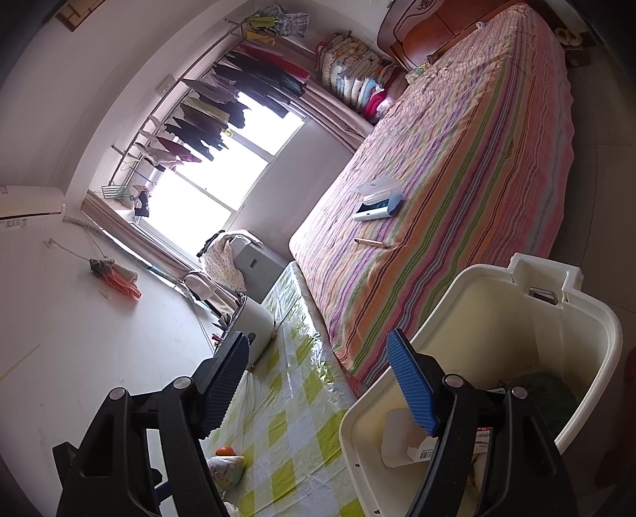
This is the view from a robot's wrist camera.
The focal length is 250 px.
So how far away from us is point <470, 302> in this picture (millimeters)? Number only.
200
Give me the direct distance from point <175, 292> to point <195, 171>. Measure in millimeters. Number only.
1672
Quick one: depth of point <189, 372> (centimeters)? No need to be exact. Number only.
108
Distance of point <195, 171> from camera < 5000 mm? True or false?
true
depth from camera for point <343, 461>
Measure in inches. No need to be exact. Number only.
7
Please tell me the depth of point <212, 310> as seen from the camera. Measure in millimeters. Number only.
1846
